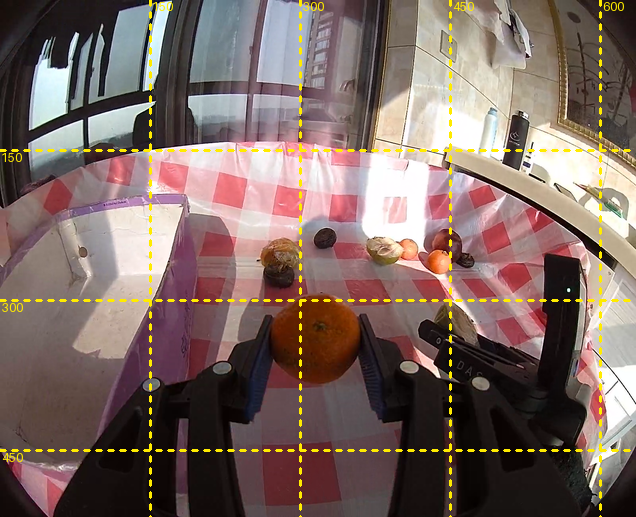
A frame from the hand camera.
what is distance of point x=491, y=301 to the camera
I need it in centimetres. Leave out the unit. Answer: 34
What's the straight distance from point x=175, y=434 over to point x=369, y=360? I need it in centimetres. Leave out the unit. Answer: 8
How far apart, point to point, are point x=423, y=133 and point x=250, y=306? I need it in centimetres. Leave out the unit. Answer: 63
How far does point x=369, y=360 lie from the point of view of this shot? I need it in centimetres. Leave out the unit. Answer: 9
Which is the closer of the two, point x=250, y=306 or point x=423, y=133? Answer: point x=250, y=306
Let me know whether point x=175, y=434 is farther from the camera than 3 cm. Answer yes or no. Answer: yes
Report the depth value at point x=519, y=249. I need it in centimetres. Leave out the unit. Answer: 35
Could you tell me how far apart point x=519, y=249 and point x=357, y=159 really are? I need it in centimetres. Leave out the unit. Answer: 36
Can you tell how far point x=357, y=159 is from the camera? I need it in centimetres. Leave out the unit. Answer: 42
